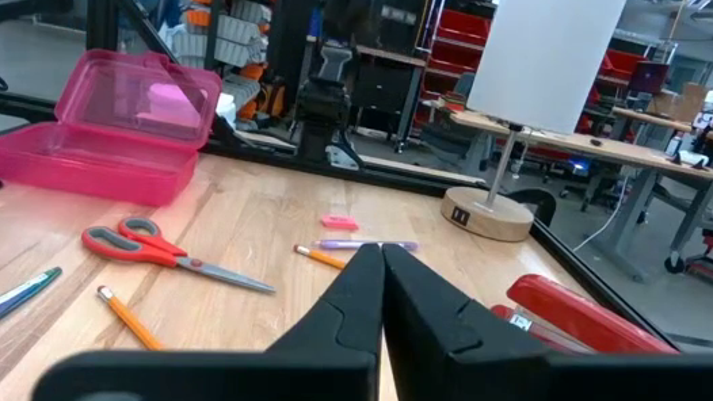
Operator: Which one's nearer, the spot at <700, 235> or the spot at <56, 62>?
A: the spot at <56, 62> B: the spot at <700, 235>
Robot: B
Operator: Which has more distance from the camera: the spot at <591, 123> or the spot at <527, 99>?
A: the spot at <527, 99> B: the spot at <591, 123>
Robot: B
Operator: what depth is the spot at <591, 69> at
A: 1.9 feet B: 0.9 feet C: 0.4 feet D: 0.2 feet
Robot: A
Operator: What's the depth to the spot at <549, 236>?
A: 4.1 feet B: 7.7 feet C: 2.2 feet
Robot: C
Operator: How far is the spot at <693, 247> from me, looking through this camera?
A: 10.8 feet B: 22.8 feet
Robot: A
